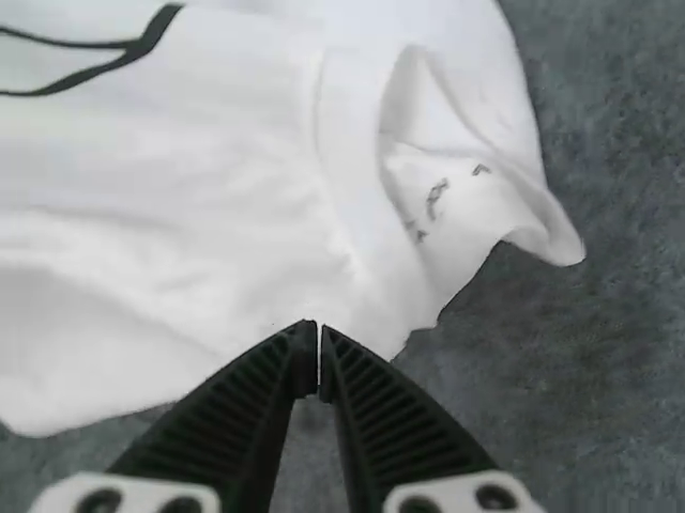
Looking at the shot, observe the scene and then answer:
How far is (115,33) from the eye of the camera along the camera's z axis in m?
0.155

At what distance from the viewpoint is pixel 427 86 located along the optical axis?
0.513 feet

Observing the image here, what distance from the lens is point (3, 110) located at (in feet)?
0.512

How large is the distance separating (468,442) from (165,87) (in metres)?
0.135

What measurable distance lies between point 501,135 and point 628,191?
61mm

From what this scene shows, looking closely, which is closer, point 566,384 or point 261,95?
point 261,95

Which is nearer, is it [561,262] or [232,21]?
[232,21]

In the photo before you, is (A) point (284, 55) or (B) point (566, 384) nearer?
(A) point (284, 55)

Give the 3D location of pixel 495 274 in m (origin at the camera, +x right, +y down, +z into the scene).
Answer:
(0.055, 0.007, 0.186)

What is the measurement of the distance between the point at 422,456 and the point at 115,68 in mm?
150

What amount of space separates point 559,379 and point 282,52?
165 mm

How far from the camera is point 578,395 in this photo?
0.203 meters

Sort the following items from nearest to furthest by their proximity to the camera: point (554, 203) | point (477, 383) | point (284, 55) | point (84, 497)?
point (84, 497) → point (284, 55) → point (554, 203) → point (477, 383)

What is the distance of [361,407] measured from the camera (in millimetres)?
98

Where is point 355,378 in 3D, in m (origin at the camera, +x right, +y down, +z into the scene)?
(0.001, 0.027, 0.109)

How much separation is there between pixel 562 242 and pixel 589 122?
0.144 ft

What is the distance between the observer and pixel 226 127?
0.156 meters

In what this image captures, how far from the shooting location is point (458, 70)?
0.514 ft

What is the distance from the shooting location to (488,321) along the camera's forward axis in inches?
7.50

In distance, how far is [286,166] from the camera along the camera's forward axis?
6.27 inches

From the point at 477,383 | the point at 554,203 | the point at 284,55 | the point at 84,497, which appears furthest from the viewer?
the point at 477,383

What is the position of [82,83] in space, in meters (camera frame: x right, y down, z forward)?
(-0.088, -0.057, 0.158)

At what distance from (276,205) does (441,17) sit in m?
0.081
